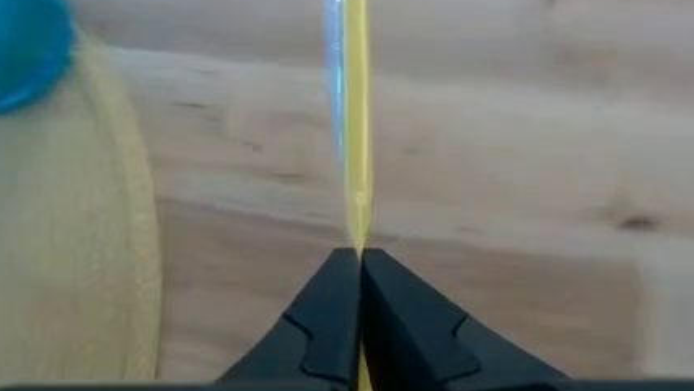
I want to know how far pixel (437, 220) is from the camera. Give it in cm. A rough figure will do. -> Close to 20 cm.
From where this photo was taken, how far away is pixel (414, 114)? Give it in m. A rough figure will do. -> Maybe 0.20 m.
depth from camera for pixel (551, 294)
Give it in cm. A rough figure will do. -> Pixel (551, 294) sits about 19 cm away.
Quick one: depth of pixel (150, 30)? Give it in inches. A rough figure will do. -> Roughly 8 in from the viewpoint.
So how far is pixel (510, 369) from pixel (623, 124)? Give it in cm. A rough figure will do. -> Straight line: 17 cm.
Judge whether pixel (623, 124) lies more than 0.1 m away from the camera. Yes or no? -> Yes.
